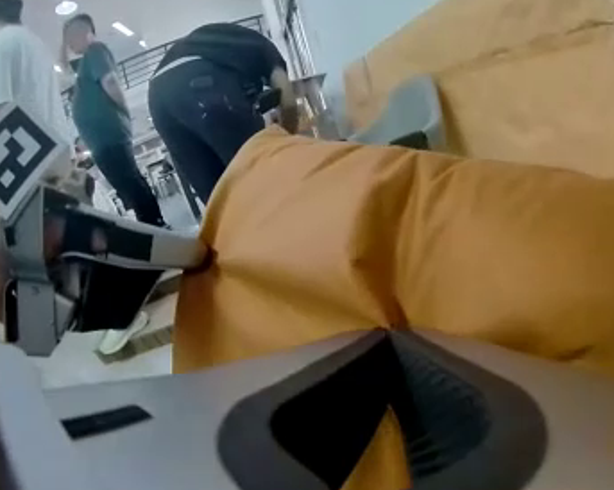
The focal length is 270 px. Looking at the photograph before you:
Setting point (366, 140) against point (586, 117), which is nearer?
point (586, 117)

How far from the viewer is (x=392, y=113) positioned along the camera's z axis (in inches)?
35.89

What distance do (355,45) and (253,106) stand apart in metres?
0.899

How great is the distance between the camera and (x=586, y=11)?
0.200 meters

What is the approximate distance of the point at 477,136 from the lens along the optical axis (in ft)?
2.219

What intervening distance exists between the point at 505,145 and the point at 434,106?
0.836 ft

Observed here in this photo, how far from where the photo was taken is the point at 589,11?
0.633 ft

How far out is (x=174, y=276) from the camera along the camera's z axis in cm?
163.3

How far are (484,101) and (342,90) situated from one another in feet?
4.302

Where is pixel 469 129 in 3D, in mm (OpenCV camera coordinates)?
(509, -364, 695)

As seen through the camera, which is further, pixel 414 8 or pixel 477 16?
pixel 414 8

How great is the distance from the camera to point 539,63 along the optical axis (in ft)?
1.184

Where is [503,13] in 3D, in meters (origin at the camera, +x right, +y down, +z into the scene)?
(0.439, -0.552, 0.374)

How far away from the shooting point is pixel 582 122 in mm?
328

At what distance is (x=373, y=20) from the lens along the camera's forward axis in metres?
1.033

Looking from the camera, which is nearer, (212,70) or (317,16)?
(212,70)

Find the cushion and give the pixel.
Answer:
(475, 254)

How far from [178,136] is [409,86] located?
89.5 centimetres
